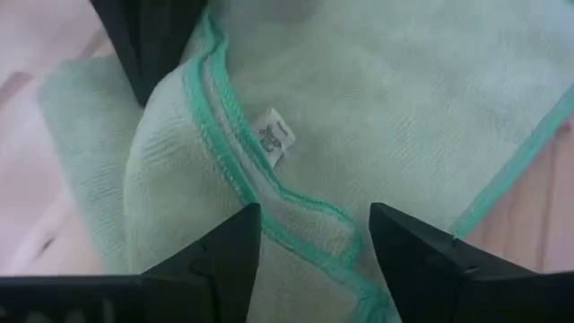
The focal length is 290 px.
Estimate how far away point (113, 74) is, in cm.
17.0
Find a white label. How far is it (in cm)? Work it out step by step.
Position in the image: (271, 135)
Opposite edges: (260, 115), (285, 153)
Size in the image = √((285 − 260)² + (153 − 115)²) = 45 px
Real size ≈ 2.3 cm
Distance = focal length × real size / size in the image = 290 × 2.3 / 45 = 14.8 cm
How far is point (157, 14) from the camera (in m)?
0.139
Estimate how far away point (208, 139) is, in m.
0.118
